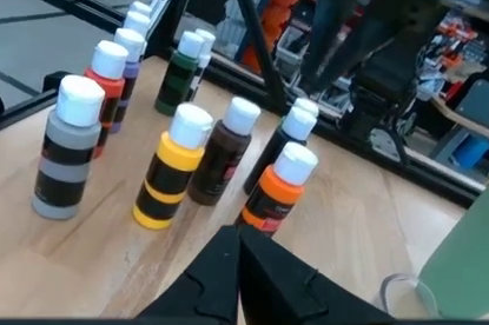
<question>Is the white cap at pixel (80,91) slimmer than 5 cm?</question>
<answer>yep</answer>
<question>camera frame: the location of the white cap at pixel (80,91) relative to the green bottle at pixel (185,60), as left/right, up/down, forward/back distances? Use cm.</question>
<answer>5.5 cm left / 8.3 cm down / 21.7 cm back</answer>
